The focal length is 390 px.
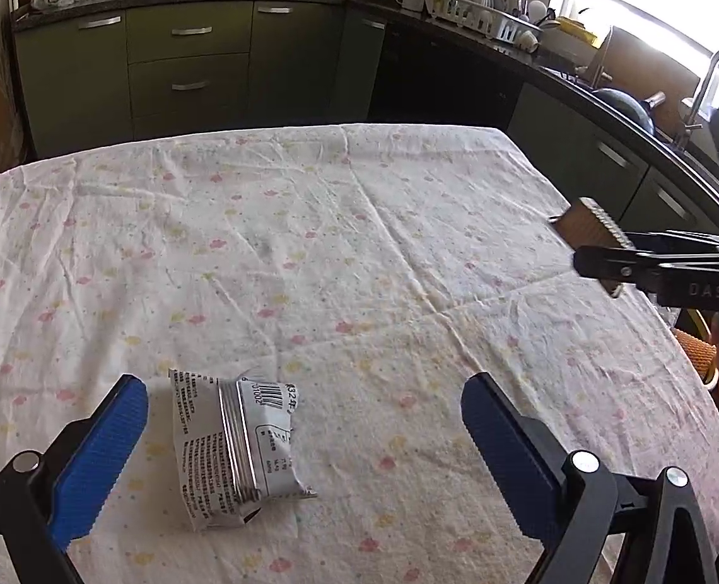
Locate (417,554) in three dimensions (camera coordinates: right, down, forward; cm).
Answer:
(3.3, 12.4, 15.3)

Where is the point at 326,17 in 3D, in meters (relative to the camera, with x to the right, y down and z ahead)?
(-0.091, -1.084, 1.264)

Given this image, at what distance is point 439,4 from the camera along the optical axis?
1191 mm

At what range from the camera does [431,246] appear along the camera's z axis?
0.310 metres

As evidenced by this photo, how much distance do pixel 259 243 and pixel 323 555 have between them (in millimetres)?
204

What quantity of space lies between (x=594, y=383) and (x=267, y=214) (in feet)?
0.939

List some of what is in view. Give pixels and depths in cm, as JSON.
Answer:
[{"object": "tray", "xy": [591, 231], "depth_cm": 21.0}]

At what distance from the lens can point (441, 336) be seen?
24.8 cm

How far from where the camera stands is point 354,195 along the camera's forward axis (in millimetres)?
333

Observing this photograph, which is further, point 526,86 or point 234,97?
point 234,97

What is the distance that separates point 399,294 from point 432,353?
4.9 cm

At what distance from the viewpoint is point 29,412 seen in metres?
0.141

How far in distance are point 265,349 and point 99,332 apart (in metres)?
0.100

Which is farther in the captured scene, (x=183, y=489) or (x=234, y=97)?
(x=234, y=97)

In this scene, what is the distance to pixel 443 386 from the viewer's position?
0.223 meters

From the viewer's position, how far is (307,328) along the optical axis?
22.8cm

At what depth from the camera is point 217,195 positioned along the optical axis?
0.957 feet

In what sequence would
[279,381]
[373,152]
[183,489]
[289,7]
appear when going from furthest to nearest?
[289,7] → [373,152] → [279,381] → [183,489]
